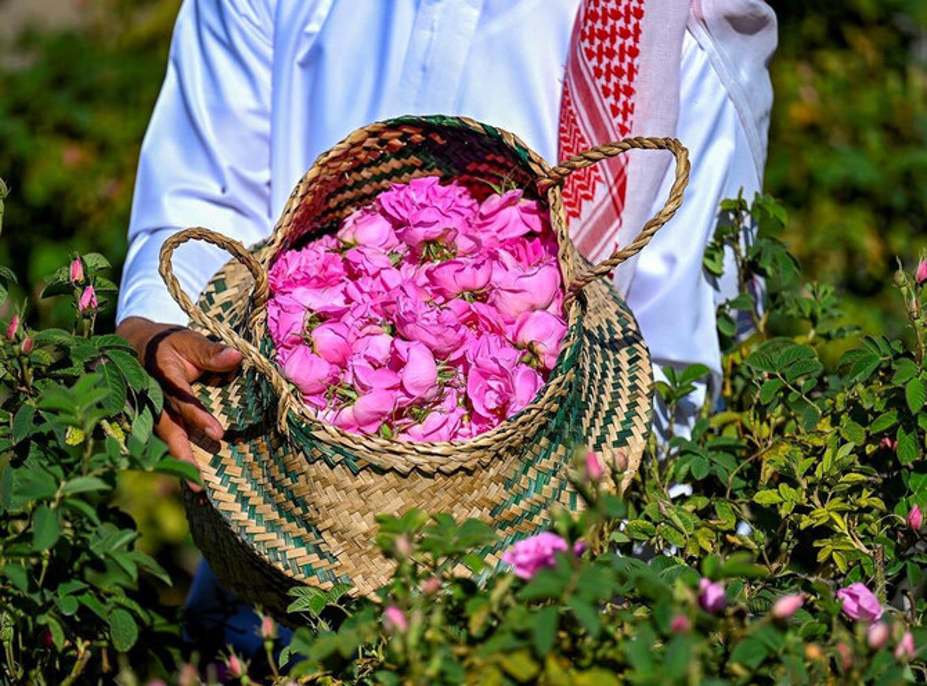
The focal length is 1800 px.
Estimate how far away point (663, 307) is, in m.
1.709
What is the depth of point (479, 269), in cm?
149.0
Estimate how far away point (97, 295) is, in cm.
149.4
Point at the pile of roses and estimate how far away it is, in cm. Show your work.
Location: (421, 314)
Opposite edges: (277, 356), (559, 273)
Apparent size = sqrt((559 - 277)^2 + (356 - 273)^2) = 294 px
True size ≈ 24.2 cm
Distance = focal length * true size / apparent size = 1800 * 24.2 / 294 = 148.2 cm
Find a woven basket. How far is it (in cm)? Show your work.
Location: (356, 477)
Opposite edges: (206, 556), (675, 141)
Apparent size = sqrt((675 - 206)^2 + (556 - 141)^2) = 626 px
True size ≈ 50.5 cm
Distance = focal length * true size / apparent size = 1800 * 50.5 / 626 = 145.2 cm
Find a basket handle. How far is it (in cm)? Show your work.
Location: (222, 327)
Opposite edges: (181, 231), (289, 405)
Apparent size = sqrt((289 - 181)^2 + (405 - 231)^2) = 205 px
True size ≈ 15.9 cm
Distance = focal length * true size / apparent size = 1800 * 15.9 / 205 = 139.6 cm
